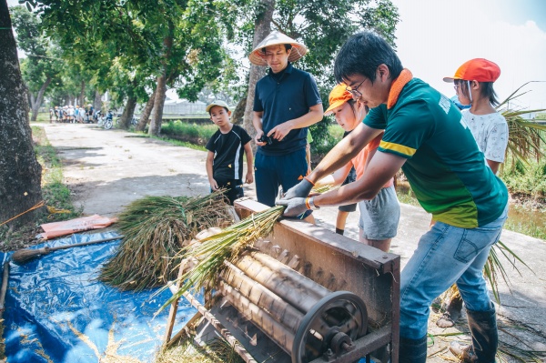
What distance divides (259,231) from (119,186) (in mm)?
6220

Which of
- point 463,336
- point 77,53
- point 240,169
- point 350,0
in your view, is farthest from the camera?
point 350,0

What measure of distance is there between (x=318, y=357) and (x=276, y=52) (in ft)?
8.79

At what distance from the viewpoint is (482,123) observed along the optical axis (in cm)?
276

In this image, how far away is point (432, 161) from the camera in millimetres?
1776

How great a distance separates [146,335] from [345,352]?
5.89 feet

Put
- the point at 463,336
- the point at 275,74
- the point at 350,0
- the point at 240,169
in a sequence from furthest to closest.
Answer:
the point at 350,0 > the point at 240,169 > the point at 275,74 > the point at 463,336

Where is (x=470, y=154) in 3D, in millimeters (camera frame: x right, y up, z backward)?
(956, 132, -1796)

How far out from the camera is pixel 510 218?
740cm

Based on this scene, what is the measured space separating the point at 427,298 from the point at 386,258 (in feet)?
1.40

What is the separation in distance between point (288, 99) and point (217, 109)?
1.06m

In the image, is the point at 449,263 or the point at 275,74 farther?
the point at 275,74

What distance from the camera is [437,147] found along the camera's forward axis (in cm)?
173

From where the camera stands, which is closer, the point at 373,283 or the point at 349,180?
the point at 373,283

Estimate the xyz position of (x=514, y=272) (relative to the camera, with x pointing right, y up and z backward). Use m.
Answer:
(2.47, -0.93, -3.78)

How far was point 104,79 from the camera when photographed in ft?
73.7

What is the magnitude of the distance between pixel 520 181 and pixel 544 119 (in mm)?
6274

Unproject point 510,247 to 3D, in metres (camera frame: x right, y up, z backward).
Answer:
(2.76, -0.76, -4.29)

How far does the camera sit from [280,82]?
354 centimetres

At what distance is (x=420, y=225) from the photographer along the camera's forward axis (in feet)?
17.3

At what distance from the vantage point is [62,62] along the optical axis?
31.4 metres

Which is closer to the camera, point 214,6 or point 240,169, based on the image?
point 240,169

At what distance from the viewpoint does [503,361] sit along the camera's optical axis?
8.07 ft
